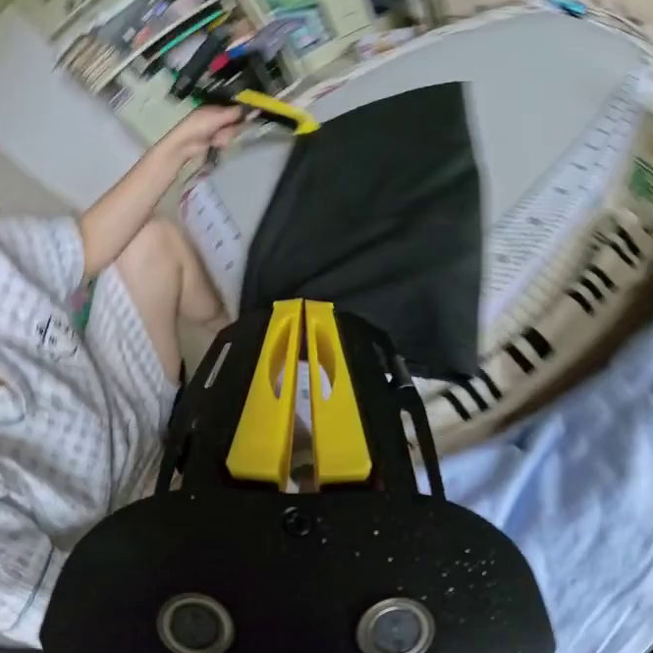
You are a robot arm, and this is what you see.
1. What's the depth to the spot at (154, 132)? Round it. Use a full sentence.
The distance from the camera to the spot at (154, 132) is 134 centimetres.
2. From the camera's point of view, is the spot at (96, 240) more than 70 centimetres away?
Nope.
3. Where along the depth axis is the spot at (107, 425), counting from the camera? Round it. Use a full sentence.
The camera depth at the spot at (107, 425) is 29 centimetres.
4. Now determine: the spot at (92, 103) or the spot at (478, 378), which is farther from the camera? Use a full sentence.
Of the spot at (92, 103) and the spot at (478, 378), the one with the larger depth is the spot at (92, 103).
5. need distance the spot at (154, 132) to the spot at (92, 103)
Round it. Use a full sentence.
The spot at (154, 132) and the spot at (92, 103) sit about 69 centimetres from each other.
